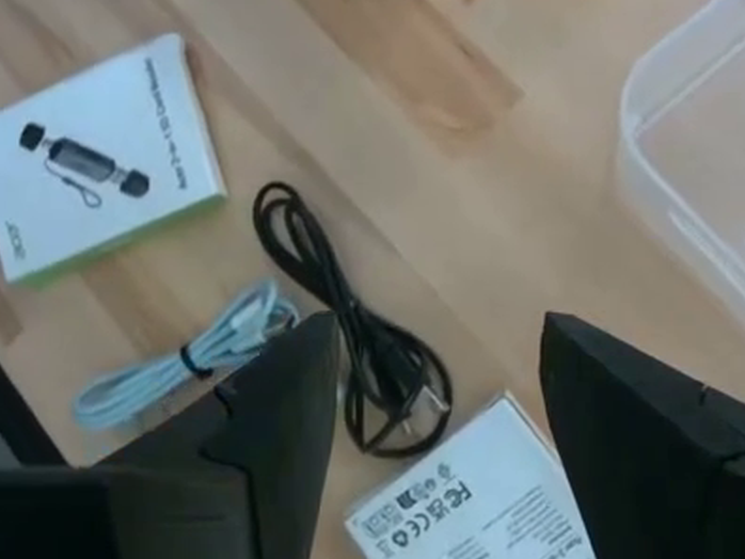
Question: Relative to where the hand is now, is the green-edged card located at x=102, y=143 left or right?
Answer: I'd say left.

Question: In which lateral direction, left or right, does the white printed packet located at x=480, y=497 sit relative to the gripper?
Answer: Hmm, right.

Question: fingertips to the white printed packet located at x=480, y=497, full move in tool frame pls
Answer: The gripper should go 2.4 cm right, 12.0 cm down and 9.3 cm forward.

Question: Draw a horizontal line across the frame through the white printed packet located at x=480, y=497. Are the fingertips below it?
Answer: No.

